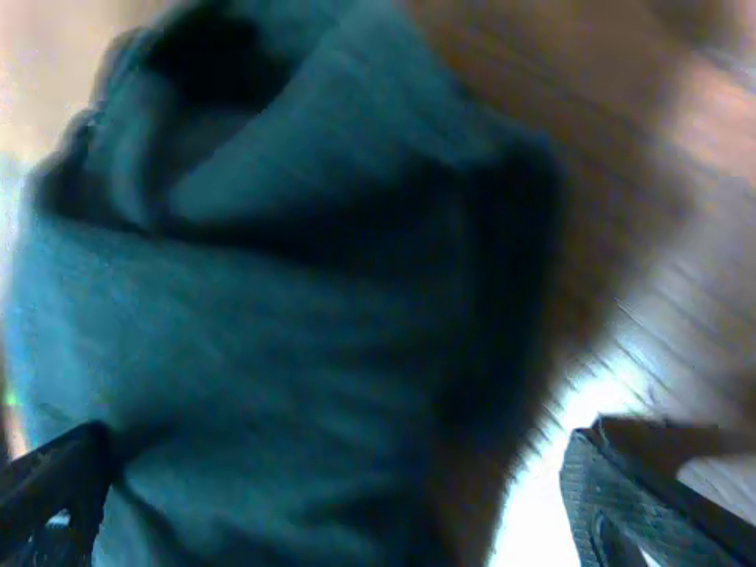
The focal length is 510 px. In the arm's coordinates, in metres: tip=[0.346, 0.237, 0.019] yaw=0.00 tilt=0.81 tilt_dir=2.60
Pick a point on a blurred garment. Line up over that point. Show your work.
Blurred garment: pixel (262, 315)
Going straight down, the gripper lands at: (334, 468)
Error right in the image ≈ -0.007 m
Error up in the image ≈ 0.028 m
Image right, in the arm's axes = (cos(yaw), sin(yaw)) = (cos(0.00), sin(0.00)) = (1.000, 0.000)
Image up, in the arm's axes = (-sin(yaw), cos(yaw)) = (0.000, 1.000)
Move = error right × image right + error up × image up = -0.007 × (1.000, 0.000) + 0.028 × (0.000, 1.000) = (-0.007, 0.028) m
Goal = tip + move = (0.346, 0.237) + (-0.007, 0.028) = (0.339, 0.265) m
Length of the move = √((-0.007)² + 0.028²) = 0.029 m
Lined up already (within 0.02 m)? 0.029 ≥ 0.02, so no
